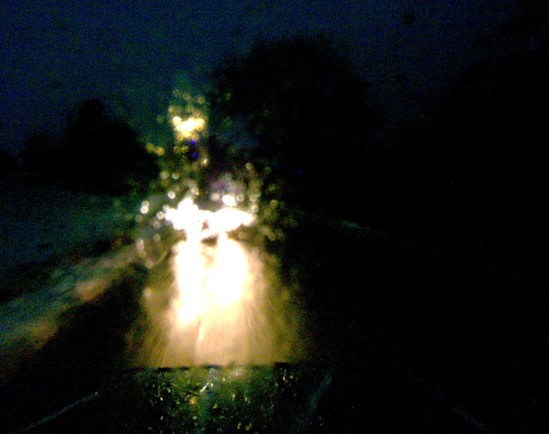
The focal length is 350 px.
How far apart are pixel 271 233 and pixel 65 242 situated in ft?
24.0

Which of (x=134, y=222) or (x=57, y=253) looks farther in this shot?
(x=134, y=222)

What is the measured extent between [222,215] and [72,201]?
2625cm

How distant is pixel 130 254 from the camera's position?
8.33 meters

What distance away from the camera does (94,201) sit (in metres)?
33.0

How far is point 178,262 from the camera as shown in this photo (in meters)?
7.79

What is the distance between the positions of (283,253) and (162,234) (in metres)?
5.35

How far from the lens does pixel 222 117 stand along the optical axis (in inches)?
1370

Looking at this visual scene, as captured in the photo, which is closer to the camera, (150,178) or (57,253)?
(57,253)

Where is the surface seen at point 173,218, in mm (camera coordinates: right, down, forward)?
(-5514, 109, 18402)

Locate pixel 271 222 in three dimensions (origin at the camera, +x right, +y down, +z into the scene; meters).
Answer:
(-0.21, 0.24, 16.98)

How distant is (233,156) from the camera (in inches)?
2838

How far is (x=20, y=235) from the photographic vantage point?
459 inches

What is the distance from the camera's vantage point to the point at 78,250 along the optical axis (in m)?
9.88

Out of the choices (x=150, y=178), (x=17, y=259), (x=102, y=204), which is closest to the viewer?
(x=17, y=259)

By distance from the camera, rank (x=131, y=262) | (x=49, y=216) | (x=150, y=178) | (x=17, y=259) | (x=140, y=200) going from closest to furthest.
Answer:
(x=131, y=262) < (x=17, y=259) < (x=49, y=216) < (x=140, y=200) < (x=150, y=178)

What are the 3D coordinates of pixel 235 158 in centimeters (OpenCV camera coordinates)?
(-849, -1241, 7372)

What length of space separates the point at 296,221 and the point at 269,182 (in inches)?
1250

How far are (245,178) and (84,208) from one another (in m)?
49.1

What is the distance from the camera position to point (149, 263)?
7.60m

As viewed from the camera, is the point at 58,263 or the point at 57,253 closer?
the point at 58,263

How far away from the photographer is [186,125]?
24652 mm

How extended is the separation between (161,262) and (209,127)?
29.0 meters
